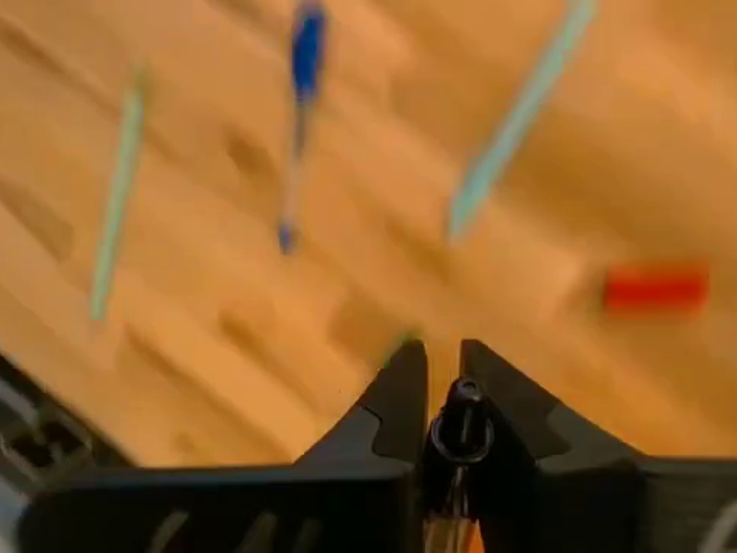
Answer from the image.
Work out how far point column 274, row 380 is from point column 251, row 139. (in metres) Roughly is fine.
0.16 m
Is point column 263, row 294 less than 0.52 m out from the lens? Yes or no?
yes
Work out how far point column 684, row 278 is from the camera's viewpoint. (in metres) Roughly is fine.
0.25 m
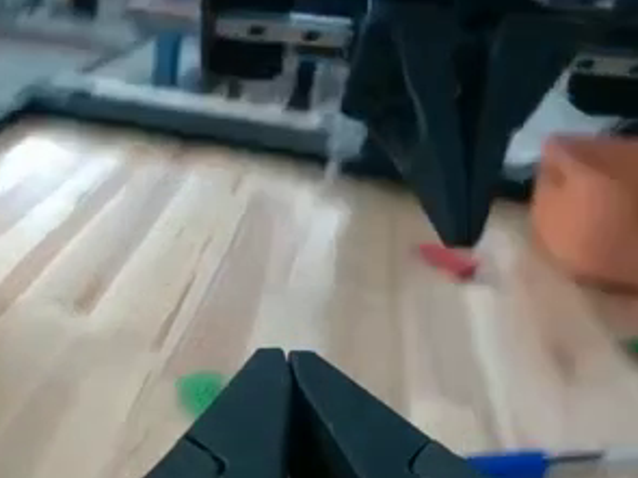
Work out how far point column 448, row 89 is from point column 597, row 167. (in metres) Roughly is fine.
0.44 m
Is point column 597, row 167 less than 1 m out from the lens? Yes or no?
yes
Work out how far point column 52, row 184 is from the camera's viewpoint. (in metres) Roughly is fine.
0.53 m
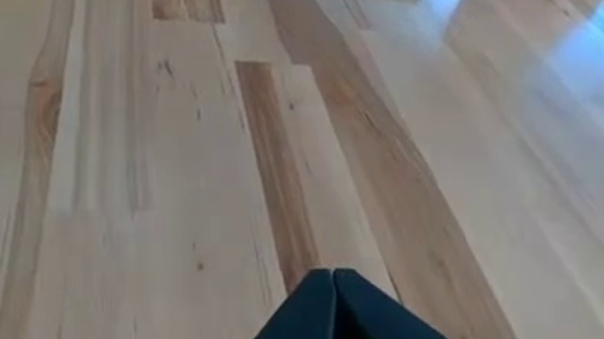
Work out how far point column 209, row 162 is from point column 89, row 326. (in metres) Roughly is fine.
0.09 m
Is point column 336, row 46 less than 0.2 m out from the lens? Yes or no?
no
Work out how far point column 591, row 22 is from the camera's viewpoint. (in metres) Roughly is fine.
0.47 m
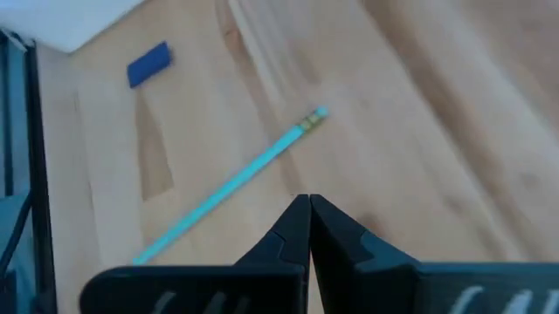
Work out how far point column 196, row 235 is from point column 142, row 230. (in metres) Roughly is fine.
0.05 m
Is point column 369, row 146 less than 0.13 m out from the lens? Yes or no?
no
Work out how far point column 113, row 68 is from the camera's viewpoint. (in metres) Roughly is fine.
0.27 m
